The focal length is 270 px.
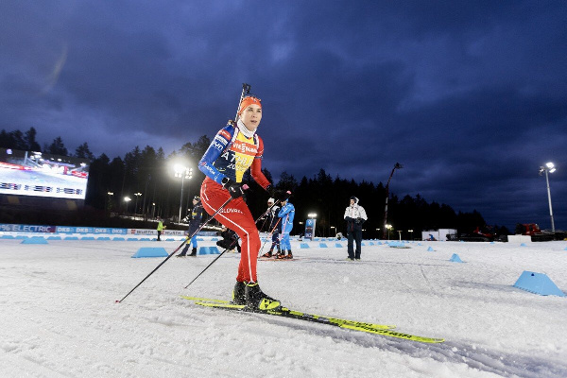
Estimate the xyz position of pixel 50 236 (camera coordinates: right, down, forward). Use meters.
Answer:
(-16.76, 3.43, 19.47)

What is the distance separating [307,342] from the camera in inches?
75.8

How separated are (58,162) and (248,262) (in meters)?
39.7

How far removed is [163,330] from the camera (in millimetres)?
2104

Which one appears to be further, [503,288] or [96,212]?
[96,212]

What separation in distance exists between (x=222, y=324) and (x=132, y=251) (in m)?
9.38

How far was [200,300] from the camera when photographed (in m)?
3.06

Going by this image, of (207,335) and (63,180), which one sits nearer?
(207,335)

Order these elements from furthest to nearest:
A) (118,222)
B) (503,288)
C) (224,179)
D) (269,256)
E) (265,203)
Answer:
(265,203), (118,222), (269,256), (503,288), (224,179)

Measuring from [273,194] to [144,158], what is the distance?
73.6 meters

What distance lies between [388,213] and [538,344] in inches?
3209

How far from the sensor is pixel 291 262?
25.3 feet

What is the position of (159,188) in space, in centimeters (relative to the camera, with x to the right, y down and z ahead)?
(-3097, -12, 6744)

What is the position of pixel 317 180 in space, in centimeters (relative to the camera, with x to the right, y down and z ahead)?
(893, -214, 7206)

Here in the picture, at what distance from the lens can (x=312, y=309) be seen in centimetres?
289

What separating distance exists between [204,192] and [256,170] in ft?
2.62

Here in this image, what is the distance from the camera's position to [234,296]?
2967 millimetres

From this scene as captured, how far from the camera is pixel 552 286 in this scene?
3.63m

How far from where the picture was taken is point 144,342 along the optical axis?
6.08 ft

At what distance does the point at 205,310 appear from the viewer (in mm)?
2678

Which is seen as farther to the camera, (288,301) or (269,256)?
(269,256)

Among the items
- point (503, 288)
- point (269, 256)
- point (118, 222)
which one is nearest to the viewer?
point (503, 288)

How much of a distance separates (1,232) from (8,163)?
43.1 feet
